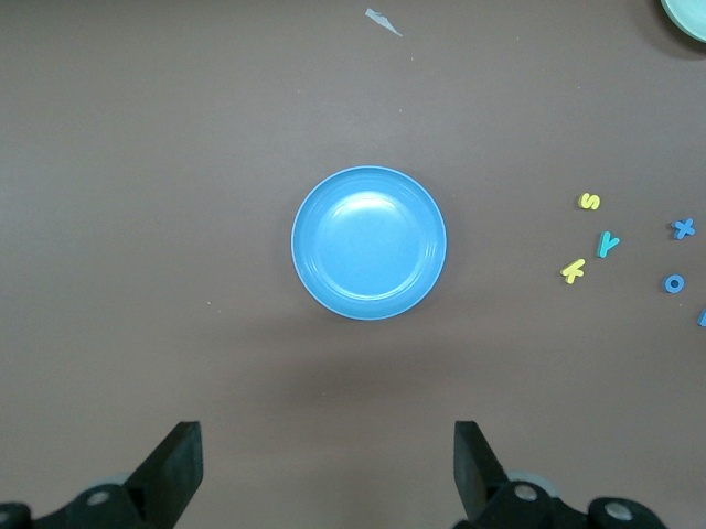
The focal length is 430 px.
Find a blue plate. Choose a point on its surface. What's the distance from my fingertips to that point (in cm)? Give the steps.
Where the fingertips would meet: pixel (329, 430), depth ≈ 16.4 cm
Blue plate: pixel (368, 231), depth ≈ 56.3 cm
Ahead = object depth - fingertip depth = 56.3 - 16.4 = 39.9 cm
Right of the fingertips ≈ 2.7 cm
Down from the fingertips ≈ -11.1 cm
Straight-line distance = sqrt(ahead^2 + right^2 + down^2) = sqrt(39.9^2 + 2.7^2 + (-11.1)^2) = 41.5 cm
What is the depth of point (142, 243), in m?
0.569
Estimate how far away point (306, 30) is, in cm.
53.6
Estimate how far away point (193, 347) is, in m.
0.587
